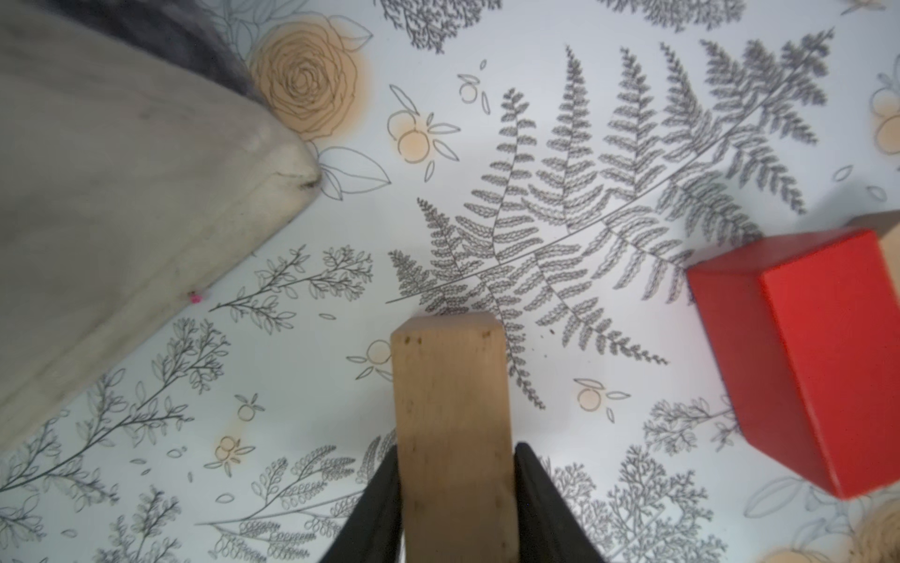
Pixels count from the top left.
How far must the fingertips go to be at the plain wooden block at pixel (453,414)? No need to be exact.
About 1 in straight-line.
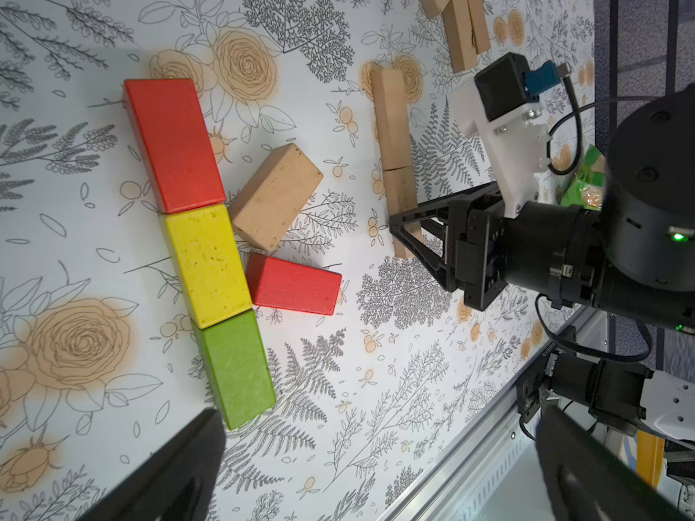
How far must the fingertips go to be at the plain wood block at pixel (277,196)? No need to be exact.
About 5 in straight-line.
